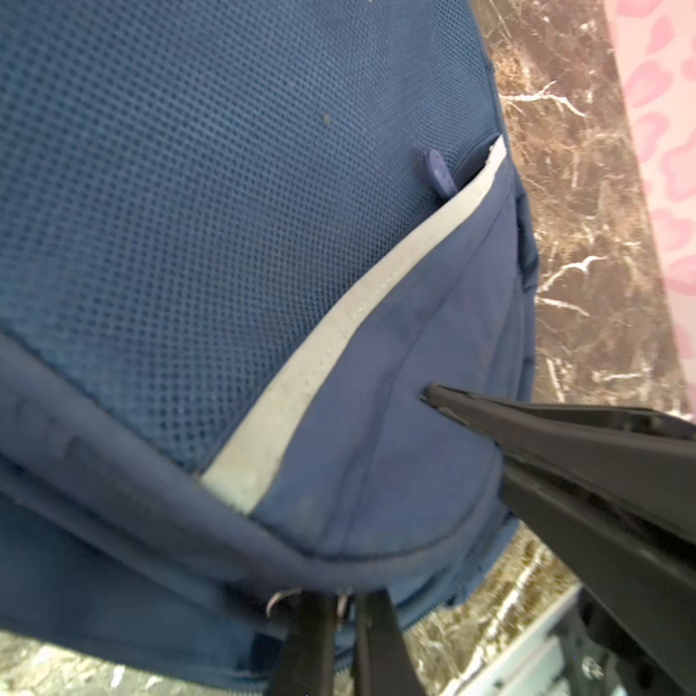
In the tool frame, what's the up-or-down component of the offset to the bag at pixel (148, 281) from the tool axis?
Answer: 64 mm up
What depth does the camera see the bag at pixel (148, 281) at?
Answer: 76 mm
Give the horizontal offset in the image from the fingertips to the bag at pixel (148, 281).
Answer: 37 mm to the left
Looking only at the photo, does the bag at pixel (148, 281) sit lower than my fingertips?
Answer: no
